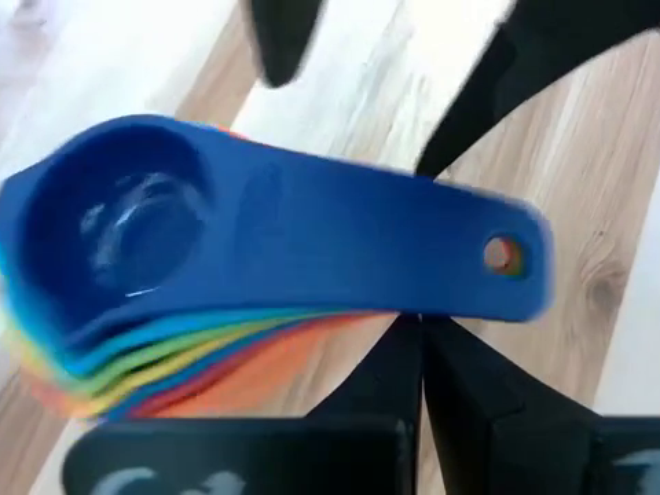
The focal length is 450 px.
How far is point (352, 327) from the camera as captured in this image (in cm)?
16.6

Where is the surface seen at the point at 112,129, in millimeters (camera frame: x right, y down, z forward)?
(-50, -27, 108)

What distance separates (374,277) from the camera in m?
0.093

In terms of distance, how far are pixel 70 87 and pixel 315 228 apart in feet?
0.597

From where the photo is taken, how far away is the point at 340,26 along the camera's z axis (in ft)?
0.681

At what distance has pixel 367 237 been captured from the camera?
0.095 meters

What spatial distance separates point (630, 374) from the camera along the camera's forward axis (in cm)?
14.6

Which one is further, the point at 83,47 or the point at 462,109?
the point at 83,47

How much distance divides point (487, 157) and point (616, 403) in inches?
4.08

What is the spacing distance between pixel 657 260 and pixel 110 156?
7.22 inches

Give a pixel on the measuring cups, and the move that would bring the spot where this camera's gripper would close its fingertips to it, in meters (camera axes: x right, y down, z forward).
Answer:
(263, 261), offset (-0.035, -0.017, -0.015)

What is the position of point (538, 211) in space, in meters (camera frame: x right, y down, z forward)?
(0.082, -0.014, 0.168)

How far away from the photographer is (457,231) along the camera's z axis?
0.097 meters

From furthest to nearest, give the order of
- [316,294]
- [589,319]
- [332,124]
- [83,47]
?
[83,47] > [332,124] > [589,319] > [316,294]

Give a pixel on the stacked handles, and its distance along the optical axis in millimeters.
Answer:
(414, 310), 92 millimeters

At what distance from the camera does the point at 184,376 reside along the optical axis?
0.101 m

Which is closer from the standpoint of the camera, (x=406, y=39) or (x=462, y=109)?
(x=462, y=109)

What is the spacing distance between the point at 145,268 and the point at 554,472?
94 millimetres

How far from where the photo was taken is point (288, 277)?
0.092m
